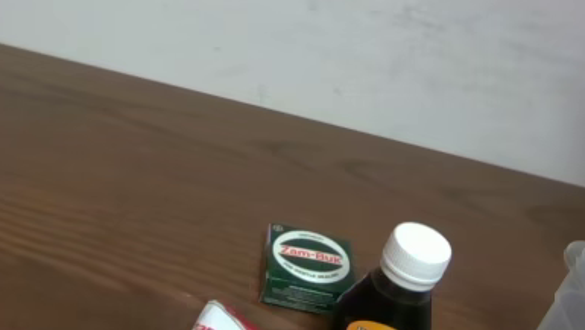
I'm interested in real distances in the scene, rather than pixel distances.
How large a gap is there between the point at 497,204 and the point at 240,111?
12.01 inches

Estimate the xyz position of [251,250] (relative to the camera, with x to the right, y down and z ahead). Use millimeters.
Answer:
(-33, 67, 382)

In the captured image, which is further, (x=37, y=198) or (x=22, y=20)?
(x=22, y=20)

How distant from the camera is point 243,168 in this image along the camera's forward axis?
486 mm

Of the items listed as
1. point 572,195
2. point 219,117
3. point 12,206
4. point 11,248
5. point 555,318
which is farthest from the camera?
point 572,195

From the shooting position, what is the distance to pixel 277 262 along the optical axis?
0.336 meters

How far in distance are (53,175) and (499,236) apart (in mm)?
413

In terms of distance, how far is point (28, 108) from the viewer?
0.488 metres

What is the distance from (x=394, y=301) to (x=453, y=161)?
400 mm

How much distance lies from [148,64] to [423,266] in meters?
0.480

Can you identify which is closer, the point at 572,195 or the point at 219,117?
the point at 219,117

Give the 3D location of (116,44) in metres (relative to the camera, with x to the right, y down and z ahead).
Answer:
(-0.219, -0.149, 0.602)

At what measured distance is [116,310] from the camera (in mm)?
298

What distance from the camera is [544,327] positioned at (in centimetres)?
29.0

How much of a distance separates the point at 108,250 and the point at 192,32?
1.078 feet

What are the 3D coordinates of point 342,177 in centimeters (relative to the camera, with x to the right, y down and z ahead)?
(5.0, 1.3, 51.6)

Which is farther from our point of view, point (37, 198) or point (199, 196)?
point (199, 196)

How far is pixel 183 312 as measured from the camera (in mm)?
310

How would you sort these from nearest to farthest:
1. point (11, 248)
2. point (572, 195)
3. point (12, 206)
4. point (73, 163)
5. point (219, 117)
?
point (11, 248) → point (12, 206) → point (73, 163) → point (219, 117) → point (572, 195)

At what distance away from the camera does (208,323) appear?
10.17 inches

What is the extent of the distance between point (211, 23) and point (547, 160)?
438 mm

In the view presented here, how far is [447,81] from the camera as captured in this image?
592 mm

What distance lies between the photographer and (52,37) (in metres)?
0.603
